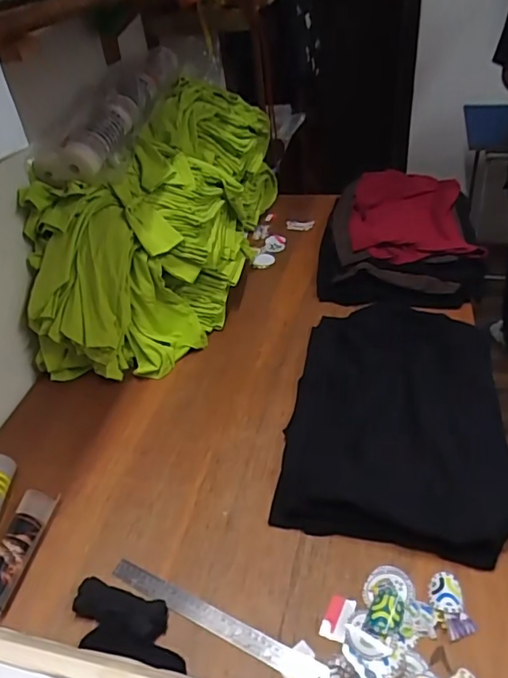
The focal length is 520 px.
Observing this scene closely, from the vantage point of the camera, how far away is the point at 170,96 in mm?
1209

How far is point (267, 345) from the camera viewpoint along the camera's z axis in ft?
3.64

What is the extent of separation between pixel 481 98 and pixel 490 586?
2.35 meters

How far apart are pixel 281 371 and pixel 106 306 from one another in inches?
14.36

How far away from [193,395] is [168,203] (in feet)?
1.26

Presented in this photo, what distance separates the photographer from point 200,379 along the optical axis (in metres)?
1.03

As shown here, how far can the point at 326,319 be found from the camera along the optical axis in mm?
1155

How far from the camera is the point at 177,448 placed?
91.4 centimetres

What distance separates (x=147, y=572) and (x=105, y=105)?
3.069ft

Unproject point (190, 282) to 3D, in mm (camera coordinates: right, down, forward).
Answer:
(-134, -119, 1093)

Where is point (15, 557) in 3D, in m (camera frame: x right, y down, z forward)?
(-0.345, 0.315, 0.748)

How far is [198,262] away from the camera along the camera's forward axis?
1073mm

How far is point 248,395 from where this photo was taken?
98.1cm

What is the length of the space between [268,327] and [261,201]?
1.734 ft

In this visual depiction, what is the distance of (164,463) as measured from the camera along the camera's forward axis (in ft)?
2.94

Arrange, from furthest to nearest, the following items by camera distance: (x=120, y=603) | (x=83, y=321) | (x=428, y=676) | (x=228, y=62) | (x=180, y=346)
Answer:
(x=228, y=62) > (x=180, y=346) > (x=83, y=321) > (x=120, y=603) > (x=428, y=676)

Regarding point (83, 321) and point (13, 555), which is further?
point (83, 321)

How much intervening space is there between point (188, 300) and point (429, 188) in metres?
0.83

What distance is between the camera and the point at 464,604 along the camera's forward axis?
67.0 centimetres

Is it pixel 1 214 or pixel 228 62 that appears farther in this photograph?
pixel 228 62

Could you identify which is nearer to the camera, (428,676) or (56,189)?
(428,676)

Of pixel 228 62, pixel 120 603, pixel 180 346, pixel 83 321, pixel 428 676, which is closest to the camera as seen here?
pixel 428 676

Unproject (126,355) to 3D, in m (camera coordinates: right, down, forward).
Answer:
(-0.262, 0.034, 1.065)
